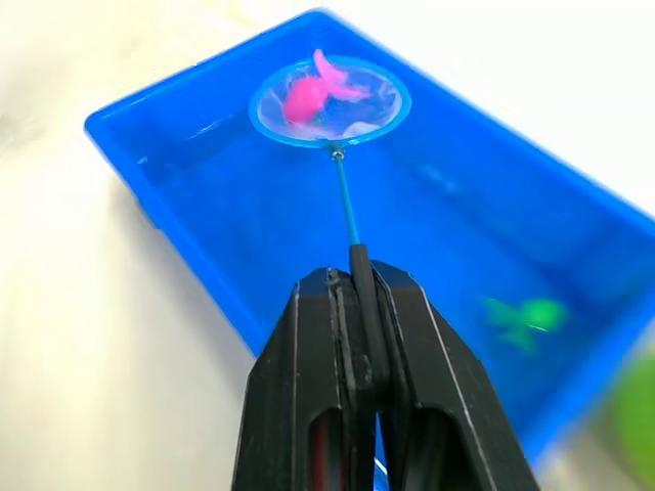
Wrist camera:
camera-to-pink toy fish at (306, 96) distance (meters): 0.194
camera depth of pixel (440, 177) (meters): 0.258
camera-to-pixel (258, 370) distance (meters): 0.061
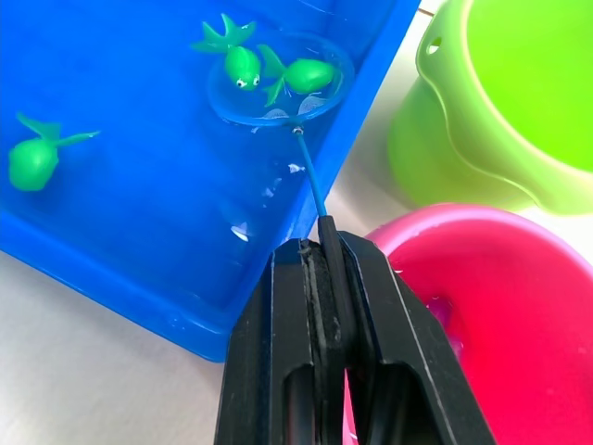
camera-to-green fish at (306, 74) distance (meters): 0.188
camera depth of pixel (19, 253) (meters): 0.110
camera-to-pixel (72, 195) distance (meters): 0.171
